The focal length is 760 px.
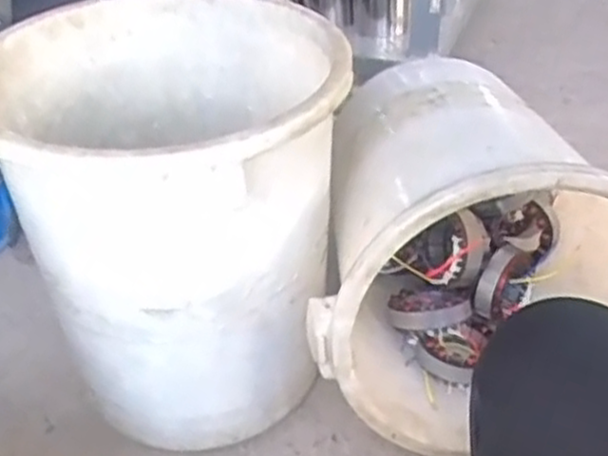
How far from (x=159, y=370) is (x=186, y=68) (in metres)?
0.41

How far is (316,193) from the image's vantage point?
0.88 meters

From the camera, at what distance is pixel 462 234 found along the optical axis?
1036 mm

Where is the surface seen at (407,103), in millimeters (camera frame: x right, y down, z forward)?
(146, -177, 1068)

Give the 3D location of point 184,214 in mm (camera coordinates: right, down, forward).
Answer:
(-110, -13, 710)

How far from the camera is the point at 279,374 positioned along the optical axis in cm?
95.8

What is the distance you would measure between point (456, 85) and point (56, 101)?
549 mm

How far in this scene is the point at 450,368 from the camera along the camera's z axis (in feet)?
3.31

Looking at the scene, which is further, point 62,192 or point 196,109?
point 196,109

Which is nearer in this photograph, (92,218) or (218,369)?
(92,218)

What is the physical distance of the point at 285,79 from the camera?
3.236 ft

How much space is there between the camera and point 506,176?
747mm

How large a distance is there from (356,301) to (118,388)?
0.31 m

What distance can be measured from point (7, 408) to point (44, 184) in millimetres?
502

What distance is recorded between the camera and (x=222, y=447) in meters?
0.99

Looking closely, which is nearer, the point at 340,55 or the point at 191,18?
the point at 340,55

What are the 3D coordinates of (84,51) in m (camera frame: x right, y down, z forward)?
(-0.279, -0.224, 0.971)

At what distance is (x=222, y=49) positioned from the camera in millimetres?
1009

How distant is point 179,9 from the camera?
99.7cm

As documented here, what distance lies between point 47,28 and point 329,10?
81.4cm

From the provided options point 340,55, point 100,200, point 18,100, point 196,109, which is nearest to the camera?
point 100,200

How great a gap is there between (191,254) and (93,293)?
13.0 centimetres

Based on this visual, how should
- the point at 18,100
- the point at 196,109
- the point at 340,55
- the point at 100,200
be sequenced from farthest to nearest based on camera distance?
the point at 196,109
the point at 18,100
the point at 340,55
the point at 100,200
